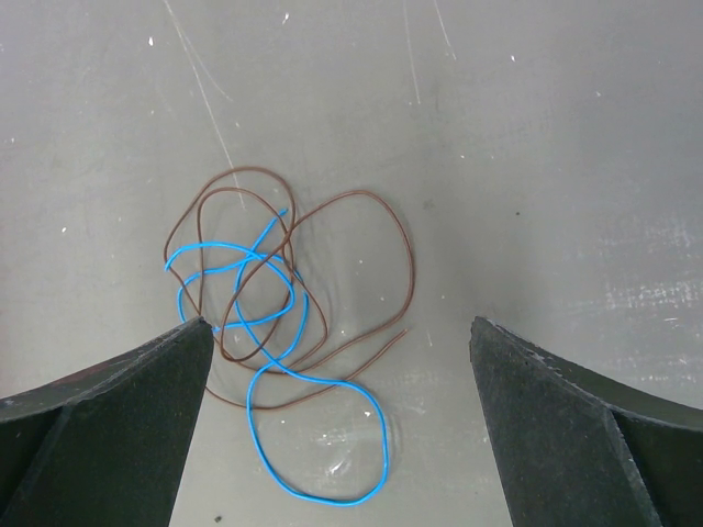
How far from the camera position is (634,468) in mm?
64

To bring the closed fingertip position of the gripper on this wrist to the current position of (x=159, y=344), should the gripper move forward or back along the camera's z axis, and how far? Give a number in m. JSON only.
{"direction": "back", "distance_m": 0.035}

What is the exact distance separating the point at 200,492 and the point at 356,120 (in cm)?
25.4

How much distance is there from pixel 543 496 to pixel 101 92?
0.38 meters

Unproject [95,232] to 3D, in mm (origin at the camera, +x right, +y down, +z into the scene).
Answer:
(-194, -26, 323)

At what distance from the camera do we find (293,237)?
255 millimetres

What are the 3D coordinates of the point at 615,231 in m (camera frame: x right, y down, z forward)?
(0.118, -0.016, 0.191)

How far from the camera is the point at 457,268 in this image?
0.715ft

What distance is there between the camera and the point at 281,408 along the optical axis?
25.6 centimetres

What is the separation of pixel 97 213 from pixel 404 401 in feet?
0.87

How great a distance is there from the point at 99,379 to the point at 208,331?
55 millimetres

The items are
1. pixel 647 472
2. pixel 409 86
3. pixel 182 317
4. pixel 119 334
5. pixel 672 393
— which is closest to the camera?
pixel 647 472

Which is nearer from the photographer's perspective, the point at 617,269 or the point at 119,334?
the point at 617,269

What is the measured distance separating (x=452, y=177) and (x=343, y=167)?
0.06m

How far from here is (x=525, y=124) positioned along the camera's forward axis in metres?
0.21

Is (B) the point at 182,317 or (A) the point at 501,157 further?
(B) the point at 182,317

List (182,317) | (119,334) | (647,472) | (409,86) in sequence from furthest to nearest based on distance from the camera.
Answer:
(119,334), (182,317), (409,86), (647,472)

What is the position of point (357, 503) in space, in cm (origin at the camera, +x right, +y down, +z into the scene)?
(0.3, 13.0, 23.5)

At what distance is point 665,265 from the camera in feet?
0.60

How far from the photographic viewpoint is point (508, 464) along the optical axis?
0.375 feet

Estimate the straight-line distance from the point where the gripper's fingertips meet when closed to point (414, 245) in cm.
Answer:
9.2

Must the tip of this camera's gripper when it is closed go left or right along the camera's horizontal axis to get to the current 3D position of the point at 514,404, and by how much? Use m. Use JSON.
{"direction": "right", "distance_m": 0.045}

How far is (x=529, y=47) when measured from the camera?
206mm

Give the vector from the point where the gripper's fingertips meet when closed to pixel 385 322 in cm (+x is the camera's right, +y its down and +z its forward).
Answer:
(2.2, 1.0, 8.3)

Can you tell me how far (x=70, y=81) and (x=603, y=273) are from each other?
1.299ft

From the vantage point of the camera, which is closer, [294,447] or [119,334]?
[294,447]

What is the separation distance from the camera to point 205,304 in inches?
11.02
